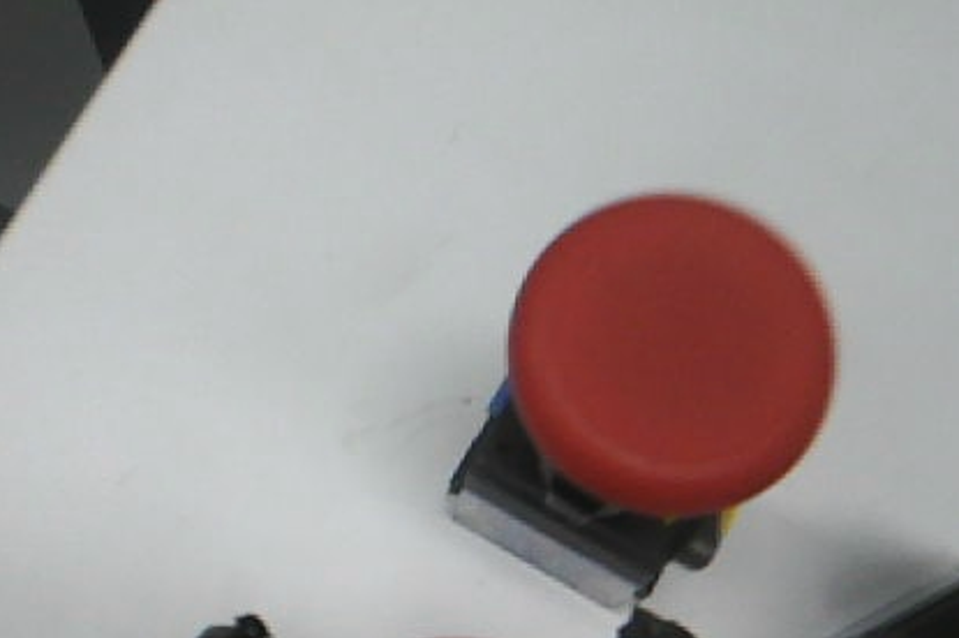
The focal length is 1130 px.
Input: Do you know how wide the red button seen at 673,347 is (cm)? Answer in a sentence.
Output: It measures about 3.8 cm.
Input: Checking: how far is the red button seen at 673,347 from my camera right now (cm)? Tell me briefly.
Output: Estimated at 13.1 cm.
